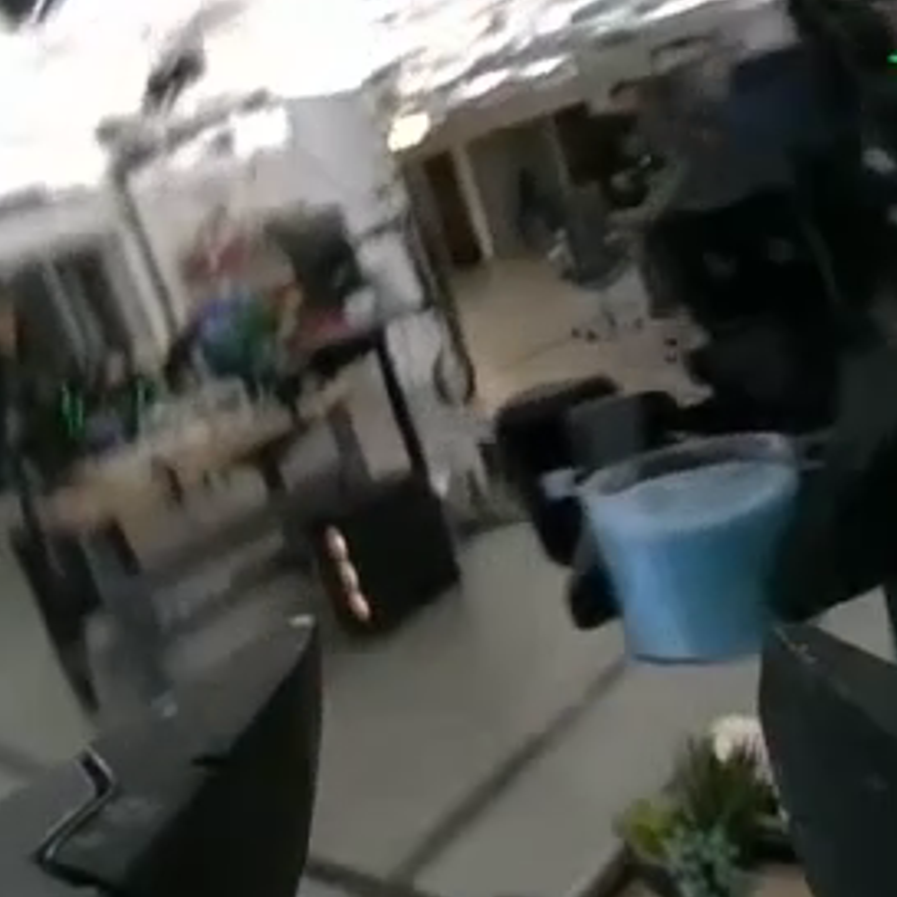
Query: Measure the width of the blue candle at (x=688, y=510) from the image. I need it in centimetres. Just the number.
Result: 4.2
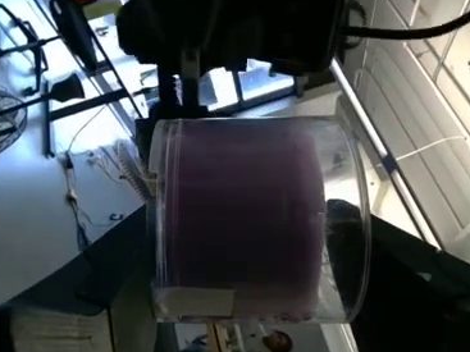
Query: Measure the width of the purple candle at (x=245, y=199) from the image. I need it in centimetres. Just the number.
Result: 3.1
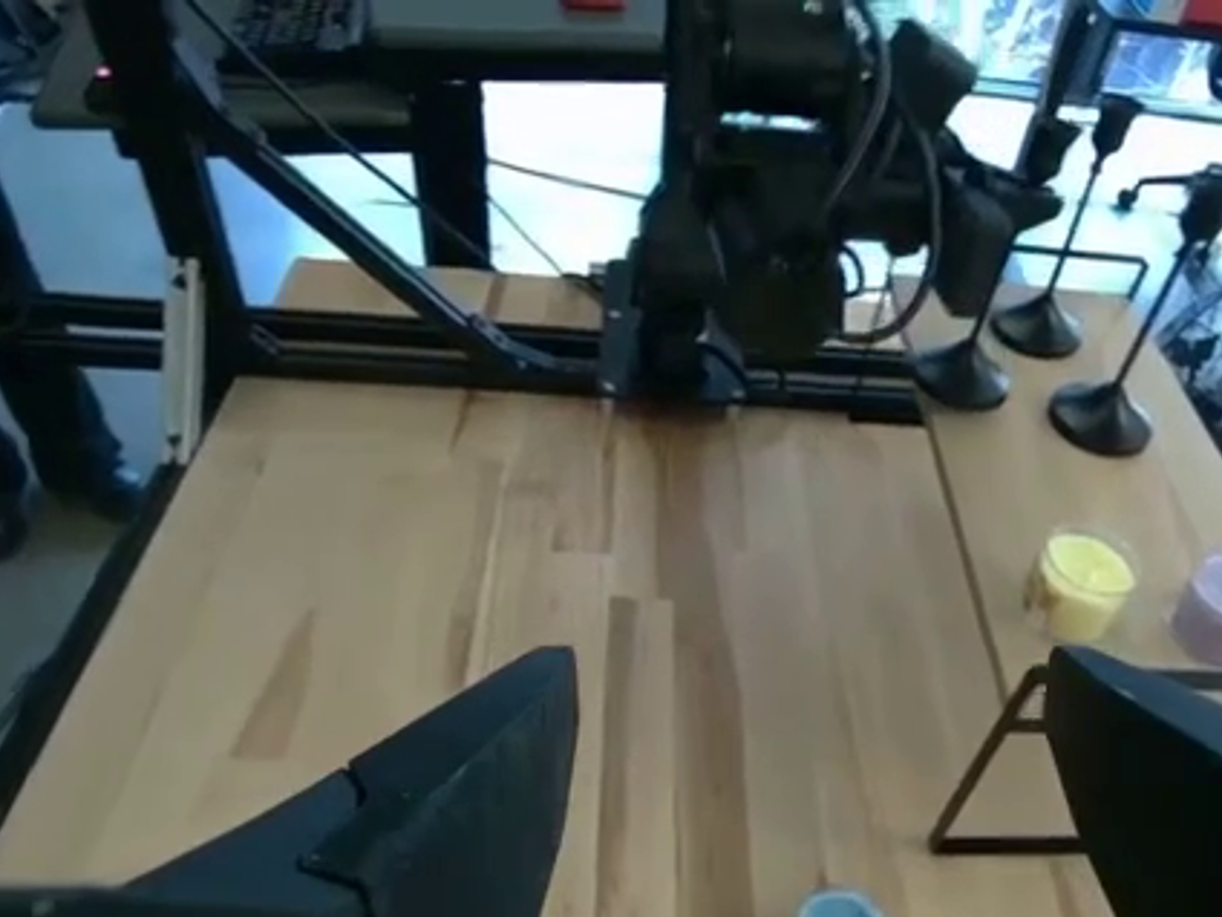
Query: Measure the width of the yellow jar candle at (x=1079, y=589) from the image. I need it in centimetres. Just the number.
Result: 4.5
